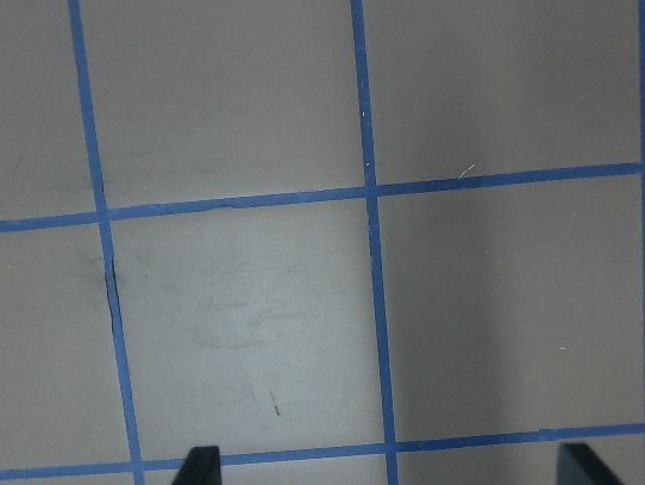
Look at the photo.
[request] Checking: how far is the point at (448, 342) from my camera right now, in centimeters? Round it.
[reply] 50cm
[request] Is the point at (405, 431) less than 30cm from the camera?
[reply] no
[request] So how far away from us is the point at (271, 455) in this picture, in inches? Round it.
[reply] 20in
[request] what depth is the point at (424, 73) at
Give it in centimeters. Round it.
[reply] 47cm
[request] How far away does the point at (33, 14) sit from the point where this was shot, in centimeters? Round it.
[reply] 49cm
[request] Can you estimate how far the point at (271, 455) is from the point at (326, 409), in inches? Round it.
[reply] 3in
